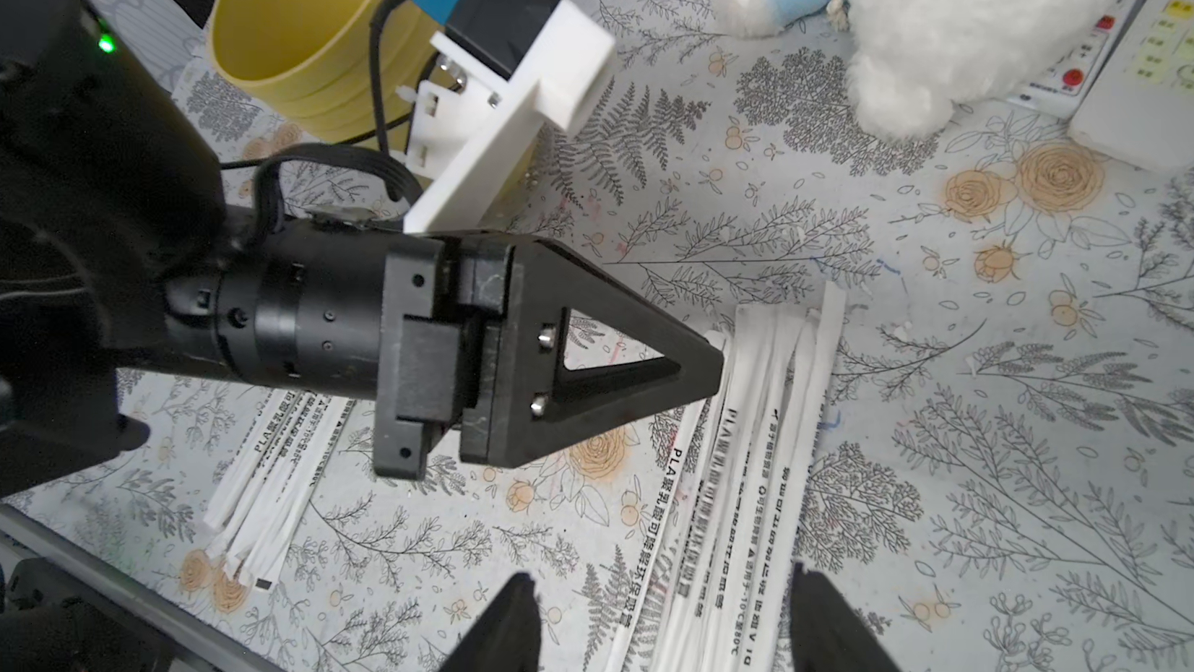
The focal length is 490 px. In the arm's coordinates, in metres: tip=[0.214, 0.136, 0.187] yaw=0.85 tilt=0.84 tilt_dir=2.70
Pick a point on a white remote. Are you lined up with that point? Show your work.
White remote: at (1180, 66)
Spot straight below the gripper: (763, 540)
Gap right in the image ≈ 0.217 m
Gap up in the image ≈ 0.209 m
Image right, in the arm's axes = (cos(yaw), sin(yaw)) = (cos(0.85), sin(0.85)) = (0.660, 0.751)
Image up, in the arm's axes = (-sin(yaw), cos(yaw)) = (-0.751, 0.660)
Move = gap right × image right + gap up × image up = 0.217 × (0.660, 0.751) + 0.209 × (-0.751, 0.660) = (-0.014, 0.301) m
Target = tip + move = (0.214, 0.136) + (-0.014, 0.301) = (0.200, 0.437) m
Distance to move = √((-0.014)² + 0.301²) = 0.301 m
Lined up (within 0.02 m)? 0.301 ≥ 0.02, so no
